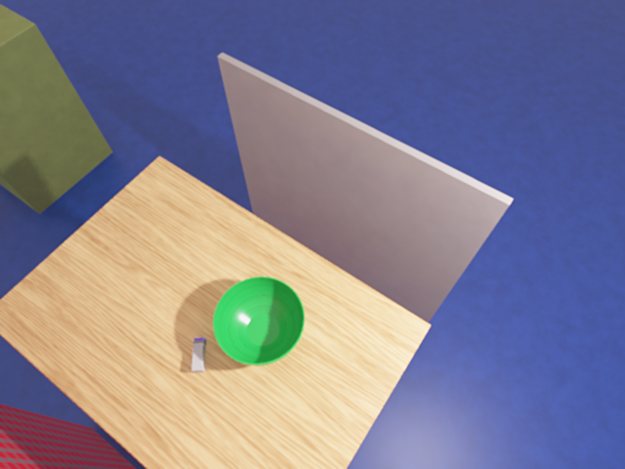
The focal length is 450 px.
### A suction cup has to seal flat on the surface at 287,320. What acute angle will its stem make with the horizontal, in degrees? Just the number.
53

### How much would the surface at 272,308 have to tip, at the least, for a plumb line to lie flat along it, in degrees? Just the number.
56

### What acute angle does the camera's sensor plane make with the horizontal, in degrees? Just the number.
29

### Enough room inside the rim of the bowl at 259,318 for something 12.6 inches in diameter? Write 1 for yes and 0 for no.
0

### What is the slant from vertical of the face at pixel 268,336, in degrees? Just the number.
90

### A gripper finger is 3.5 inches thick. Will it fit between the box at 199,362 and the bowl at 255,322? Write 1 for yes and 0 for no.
0

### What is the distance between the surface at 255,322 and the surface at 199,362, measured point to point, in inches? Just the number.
5.6

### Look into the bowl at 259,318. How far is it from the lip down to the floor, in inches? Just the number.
2.9

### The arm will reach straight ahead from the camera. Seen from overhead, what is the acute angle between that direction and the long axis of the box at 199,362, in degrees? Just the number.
2

